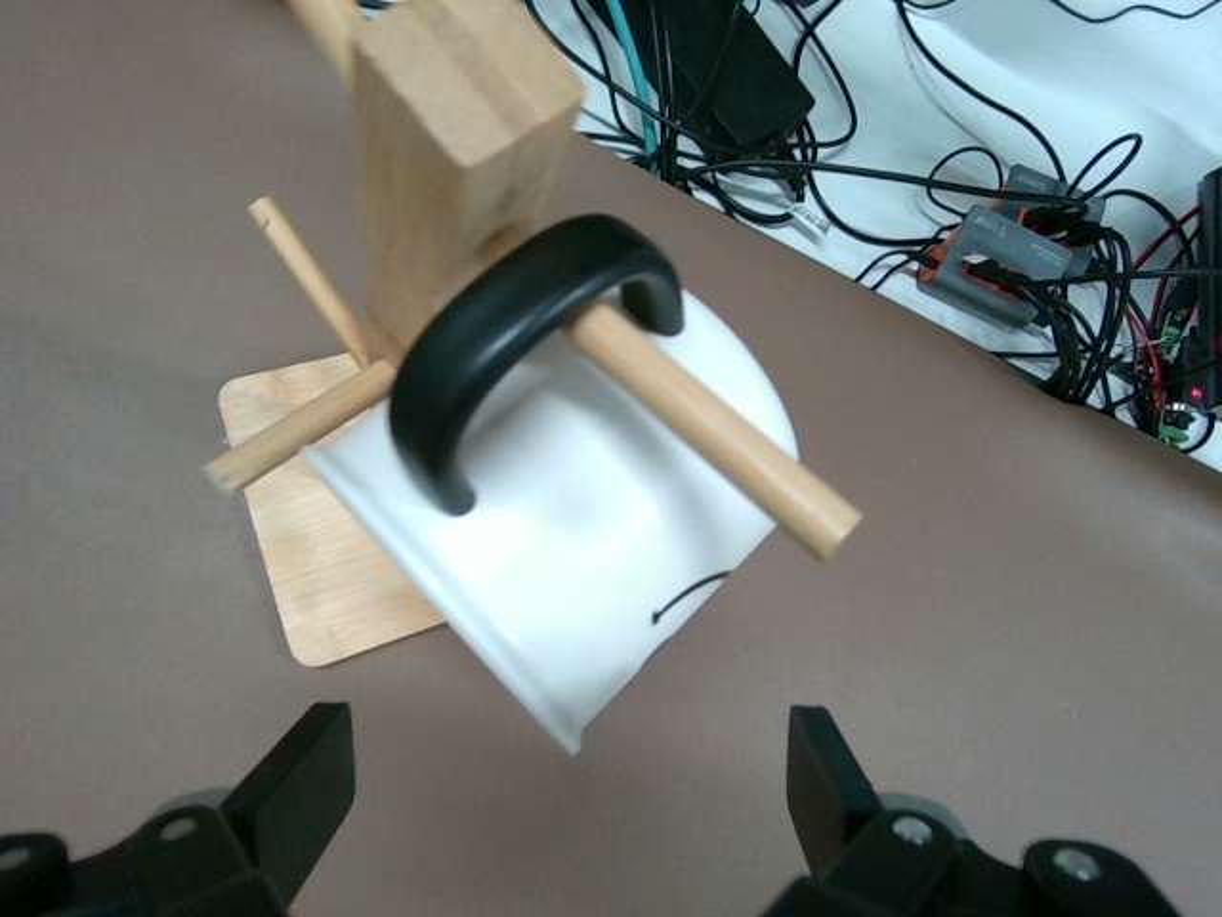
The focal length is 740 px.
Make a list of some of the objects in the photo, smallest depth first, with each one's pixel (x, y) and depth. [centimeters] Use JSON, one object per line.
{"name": "wooden mug rack", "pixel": [464, 111], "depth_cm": 10.4}
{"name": "black power adapter", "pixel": [734, 88], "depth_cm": 51.9}

